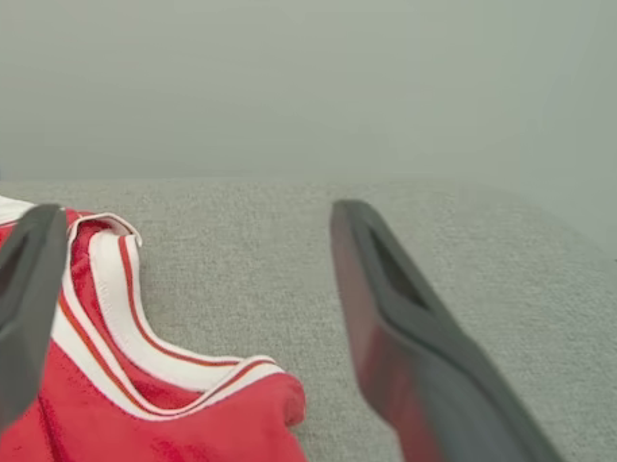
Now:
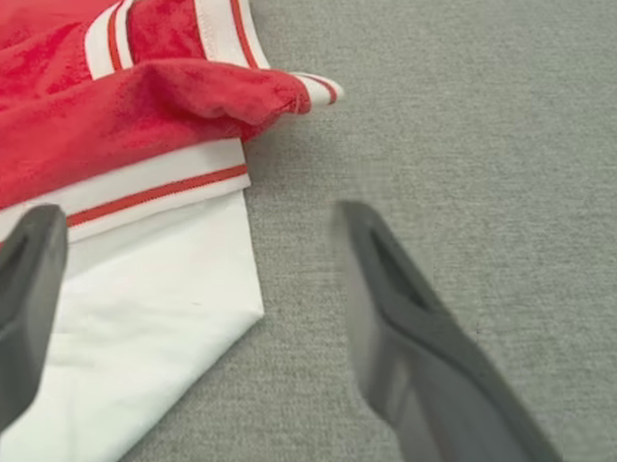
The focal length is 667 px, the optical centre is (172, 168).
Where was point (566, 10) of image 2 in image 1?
hidden
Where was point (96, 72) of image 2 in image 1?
out of view
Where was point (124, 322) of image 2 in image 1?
out of view
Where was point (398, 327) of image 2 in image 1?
on the gripper
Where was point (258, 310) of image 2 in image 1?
out of view
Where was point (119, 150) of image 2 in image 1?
out of view
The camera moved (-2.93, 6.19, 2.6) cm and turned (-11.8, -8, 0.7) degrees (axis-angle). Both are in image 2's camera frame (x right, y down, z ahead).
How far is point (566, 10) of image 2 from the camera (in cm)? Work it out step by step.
In image 1: hidden, so can't triangulate
Depth: about 32.2 cm
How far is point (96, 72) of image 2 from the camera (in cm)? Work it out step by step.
In image 1: out of view, so can't triangulate
Depth: about 26.2 cm
